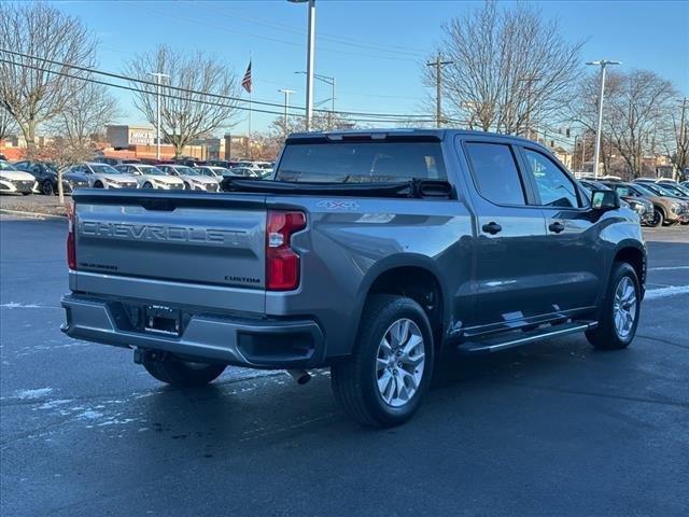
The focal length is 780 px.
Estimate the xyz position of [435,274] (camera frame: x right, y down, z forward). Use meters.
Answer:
(0.62, 0.11, 5.37)

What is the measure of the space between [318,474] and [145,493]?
3.10 ft

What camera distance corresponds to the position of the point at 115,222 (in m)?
4.99

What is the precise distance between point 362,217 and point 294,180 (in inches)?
72.7

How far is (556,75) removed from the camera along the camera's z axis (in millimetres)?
30562

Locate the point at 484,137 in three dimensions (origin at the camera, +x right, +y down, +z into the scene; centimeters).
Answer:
(112, -97, 623)

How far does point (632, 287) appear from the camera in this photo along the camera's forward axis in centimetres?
791

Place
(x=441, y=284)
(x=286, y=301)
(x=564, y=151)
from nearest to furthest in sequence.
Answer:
(x=286, y=301)
(x=441, y=284)
(x=564, y=151)

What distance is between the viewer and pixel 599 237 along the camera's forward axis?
718 cm

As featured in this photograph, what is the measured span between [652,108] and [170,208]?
66.1 meters

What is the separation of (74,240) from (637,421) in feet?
13.4

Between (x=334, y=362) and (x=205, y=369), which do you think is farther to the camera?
(x=205, y=369)

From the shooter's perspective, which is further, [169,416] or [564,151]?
[564,151]

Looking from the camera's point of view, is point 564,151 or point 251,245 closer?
point 251,245

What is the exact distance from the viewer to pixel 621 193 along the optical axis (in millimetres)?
31031

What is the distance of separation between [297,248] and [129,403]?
2.25 m

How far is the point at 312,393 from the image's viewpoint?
6.13 m

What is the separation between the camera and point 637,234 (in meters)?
7.92

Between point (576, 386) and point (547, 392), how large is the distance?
358mm

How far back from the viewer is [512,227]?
6.06 m

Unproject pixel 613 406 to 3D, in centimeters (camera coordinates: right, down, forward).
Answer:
(200, 110, 582)

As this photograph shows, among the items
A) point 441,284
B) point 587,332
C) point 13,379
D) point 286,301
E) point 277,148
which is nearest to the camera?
point 286,301

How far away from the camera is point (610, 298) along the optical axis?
749 centimetres
